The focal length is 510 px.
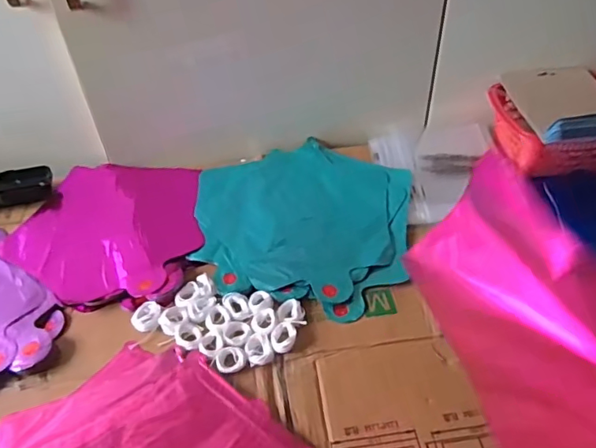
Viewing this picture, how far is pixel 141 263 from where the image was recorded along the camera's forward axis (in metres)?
0.582

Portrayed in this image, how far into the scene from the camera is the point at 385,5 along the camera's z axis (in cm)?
65.9

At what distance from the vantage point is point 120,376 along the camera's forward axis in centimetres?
48.6

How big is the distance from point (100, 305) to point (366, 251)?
300mm

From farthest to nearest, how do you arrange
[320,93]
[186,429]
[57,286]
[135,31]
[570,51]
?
[570,51] → [320,93] → [135,31] → [57,286] → [186,429]

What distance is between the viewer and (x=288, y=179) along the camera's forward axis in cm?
68.9

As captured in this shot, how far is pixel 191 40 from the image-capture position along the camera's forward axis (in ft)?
2.193

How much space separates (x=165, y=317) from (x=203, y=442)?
14.0cm

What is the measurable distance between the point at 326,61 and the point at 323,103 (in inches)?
2.32

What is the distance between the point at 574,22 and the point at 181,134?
0.689 metres

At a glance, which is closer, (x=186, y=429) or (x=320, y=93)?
(x=186, y=429)

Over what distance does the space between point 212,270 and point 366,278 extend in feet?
0.561

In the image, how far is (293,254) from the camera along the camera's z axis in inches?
22.73

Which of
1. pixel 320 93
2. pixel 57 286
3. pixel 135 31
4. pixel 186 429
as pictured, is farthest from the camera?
pixel 320 93

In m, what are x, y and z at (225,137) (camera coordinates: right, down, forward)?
(-0.105, -0.124, 0.736)

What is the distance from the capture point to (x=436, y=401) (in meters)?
0.464

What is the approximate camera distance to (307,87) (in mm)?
721

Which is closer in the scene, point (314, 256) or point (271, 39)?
point (314, 256)

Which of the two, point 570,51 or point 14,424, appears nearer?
point 14,424

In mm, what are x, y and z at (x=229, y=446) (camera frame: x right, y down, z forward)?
(-57, 187, 430)

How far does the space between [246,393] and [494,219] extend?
0.962ft

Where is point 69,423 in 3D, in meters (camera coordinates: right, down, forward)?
(-0.200, 0.174, 0.448)

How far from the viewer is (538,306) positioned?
0.270 meters
